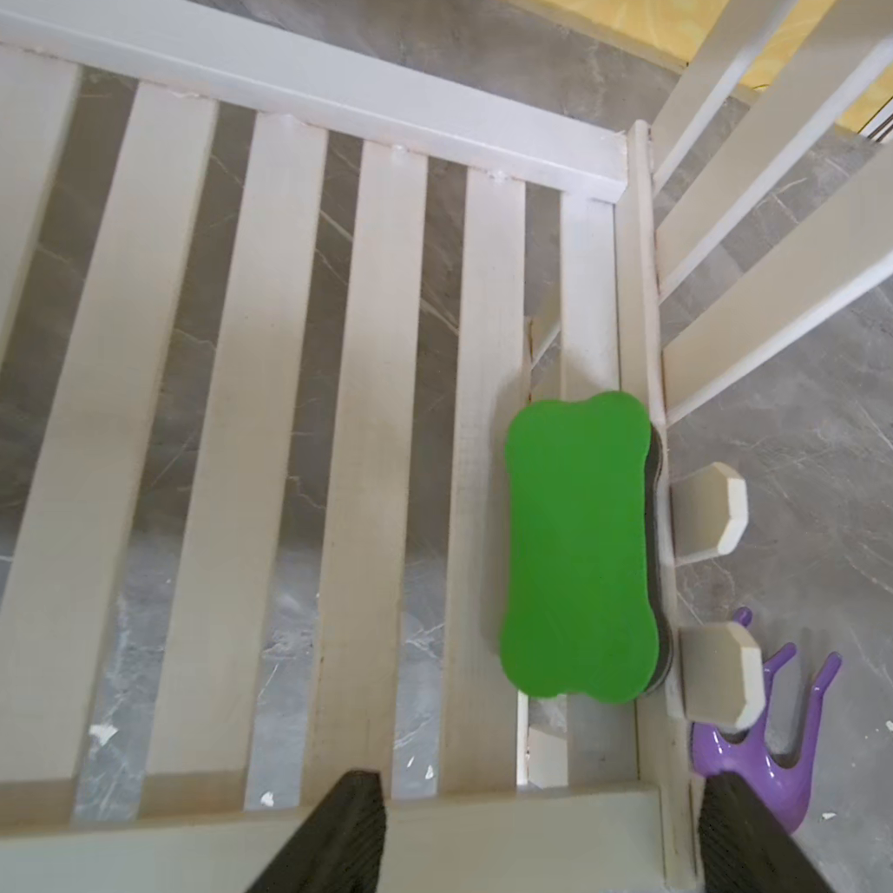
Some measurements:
How far is the green eraser at column 581, row 641 from the end of the gripper fingers? Use metres. Format: JSON -> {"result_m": 0.046}
